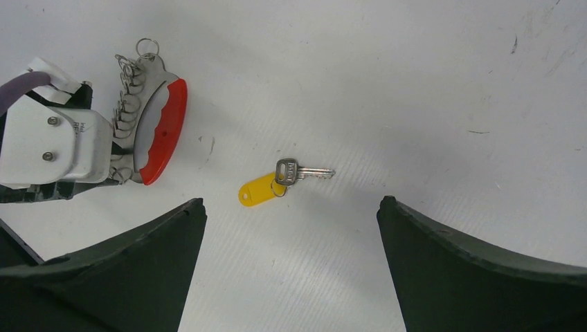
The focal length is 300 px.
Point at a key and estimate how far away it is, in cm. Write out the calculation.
Pixel: (290, 173)
Edges: (275, 172), (334, 172)
Span in pixels = 334 - 275 = 59 px
True span ≈ 5.3 cm
Distance from the camera = focal length · true span / span in pixels = 300 · 5.3 / 59 = 26.9 cm
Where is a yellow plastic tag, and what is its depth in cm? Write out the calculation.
Pixel: (262, 189)
Edges: (258, 179), (265, 200)
Span in pixels = √((265 - 258)² + (200 - 179)²) = 22 px
True span ≈ 2.1 cm
Distance from the camera = focal length · true span / span in pixels = 300 · 2.1 / 22 = 28.6 cm
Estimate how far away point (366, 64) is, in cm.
25.4
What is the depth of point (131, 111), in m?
0.33
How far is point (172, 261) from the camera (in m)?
0.11
